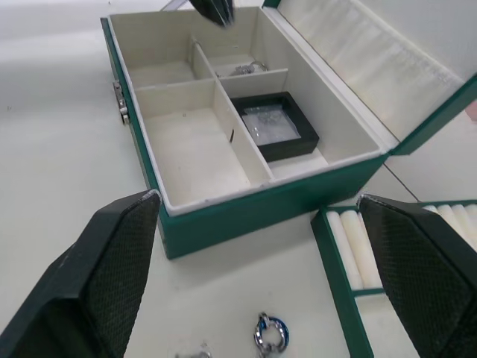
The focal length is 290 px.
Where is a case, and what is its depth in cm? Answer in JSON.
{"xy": [173, 59], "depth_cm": 32.3}
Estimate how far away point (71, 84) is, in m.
0.294
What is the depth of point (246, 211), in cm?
19.2
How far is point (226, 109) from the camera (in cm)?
26.7
